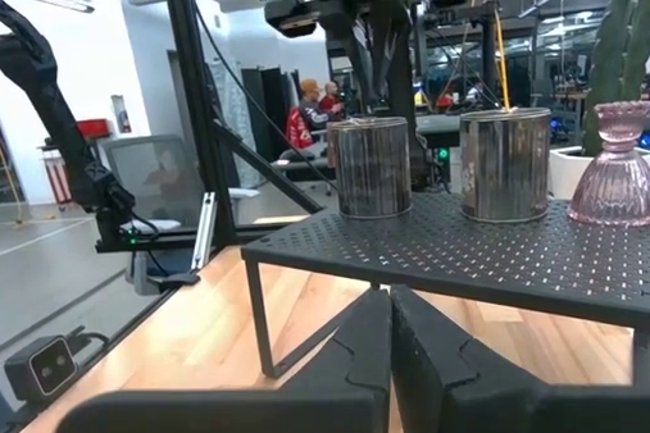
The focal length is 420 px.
Going 2 in along the direction the fingers point: short of the black perforated tray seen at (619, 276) still?

yes

How far must I translate sideways so my jaws align with the black perforated tray? (in inches)

That's 5.8 in to the right.

